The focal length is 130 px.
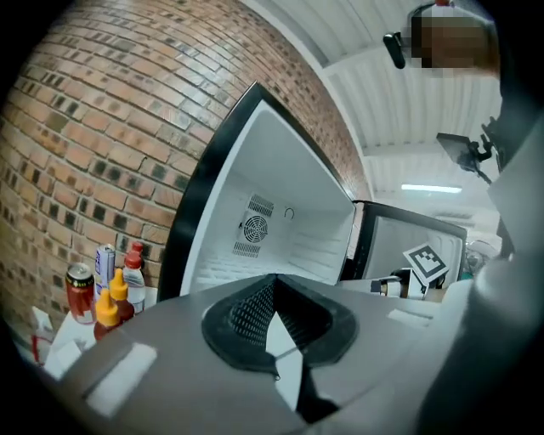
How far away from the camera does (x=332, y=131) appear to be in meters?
0.956

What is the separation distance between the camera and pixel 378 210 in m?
0.307

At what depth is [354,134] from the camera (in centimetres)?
141.3

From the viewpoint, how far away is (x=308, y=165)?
0.744 ft

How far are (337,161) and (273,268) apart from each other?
1.093 metres

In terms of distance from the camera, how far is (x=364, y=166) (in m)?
1.792

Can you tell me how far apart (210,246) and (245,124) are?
0.949 feet

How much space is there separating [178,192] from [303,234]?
44.6 cm

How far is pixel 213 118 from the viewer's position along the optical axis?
0.378 m

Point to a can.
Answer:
(104, 267)

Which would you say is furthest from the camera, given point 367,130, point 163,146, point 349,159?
point 367,130

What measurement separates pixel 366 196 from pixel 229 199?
255.1cm

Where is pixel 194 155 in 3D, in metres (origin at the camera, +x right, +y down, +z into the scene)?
(-0.259, -0.196, 0.362)

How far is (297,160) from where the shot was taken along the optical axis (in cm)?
22.1

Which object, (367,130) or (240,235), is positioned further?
(367,130)

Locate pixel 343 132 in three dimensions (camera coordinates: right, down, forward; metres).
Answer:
(0.754, -0.882, 1.133)

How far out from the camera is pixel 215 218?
307 millimetres

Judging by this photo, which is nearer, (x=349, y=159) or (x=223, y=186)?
(x=223, y=186)
